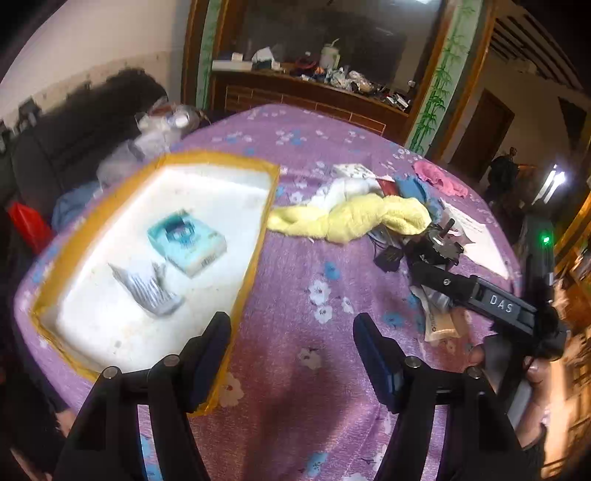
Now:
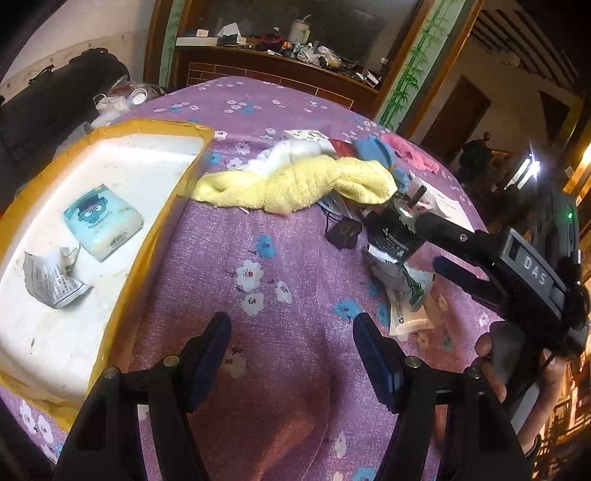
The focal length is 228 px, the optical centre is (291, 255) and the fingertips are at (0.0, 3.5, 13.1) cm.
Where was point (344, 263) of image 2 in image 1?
[389, 284]
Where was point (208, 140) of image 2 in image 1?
[275, 176]
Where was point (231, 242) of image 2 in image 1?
[303, 265]
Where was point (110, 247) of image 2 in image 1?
[201, 266]
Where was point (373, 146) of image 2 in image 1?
[411, 184]
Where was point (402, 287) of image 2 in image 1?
[436, 303]
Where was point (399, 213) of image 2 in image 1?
[433, 242]
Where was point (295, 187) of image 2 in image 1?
[352, 221]
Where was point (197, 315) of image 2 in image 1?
[281, 322]
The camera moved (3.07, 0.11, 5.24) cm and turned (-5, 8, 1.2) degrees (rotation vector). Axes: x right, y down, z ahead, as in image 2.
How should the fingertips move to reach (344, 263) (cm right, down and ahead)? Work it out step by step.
Same point in image 1: (389, 284)
Lens distortion: small
With the camera's turn undone = (389, 284) rotated by (5, -8, -1.2) degrees = (353, 261)
Shift in x = 353 − 344 = 9 px, too small to triangulate
Depth by eye ≈ 21.5 cm
Right of the camera = (x − centre x) × depth / focal length = (344 − 291) × 21.5 / 228 = 5.0 cm
Down from the camera = (y − centre y) × depth / focal length = (263 − 255) × 21.5 / 228 = 0.8 cm
Offset = (right, down, depth) − fingertips = (5.0, 0.8, 21.5) − (0.0, 3.5, 13.1) = (5.0, -2.7, 8.4) cm
Is that point where the fingertips would close? no
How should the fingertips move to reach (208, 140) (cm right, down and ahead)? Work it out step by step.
Same point in image 1: (275, 176)
Lens distortion: too large to triangulate
Depth by eye ≈ 21.1 cm
Right of the camera ≈ -9.0 cm
Down from the camera ≈ -12.4 cm
Offset = (right, down, depth) − fingertips = (-9.0, -12.4, 21.1) − (0.0, 3.5, 13.1) = (-9.0, -15.9, 8.0) cm
Is that point where the fingertips would close? no
